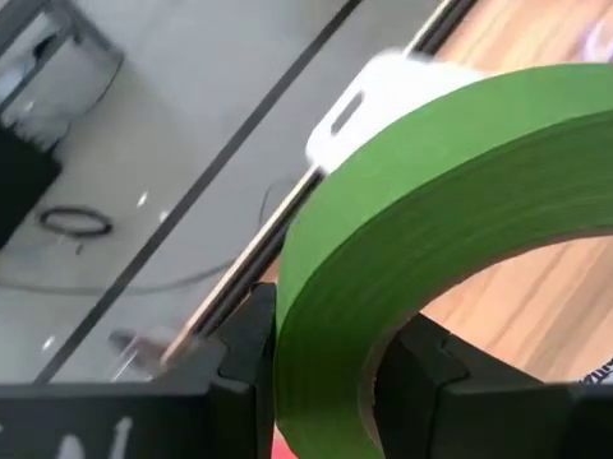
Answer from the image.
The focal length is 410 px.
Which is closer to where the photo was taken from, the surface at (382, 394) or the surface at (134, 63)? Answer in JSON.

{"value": "surface at (382, 394)"}

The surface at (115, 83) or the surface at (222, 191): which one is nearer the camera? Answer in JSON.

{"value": "surface at (222, 191)"}

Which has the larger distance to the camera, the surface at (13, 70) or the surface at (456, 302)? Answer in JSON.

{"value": "surface at (13, 70)"}

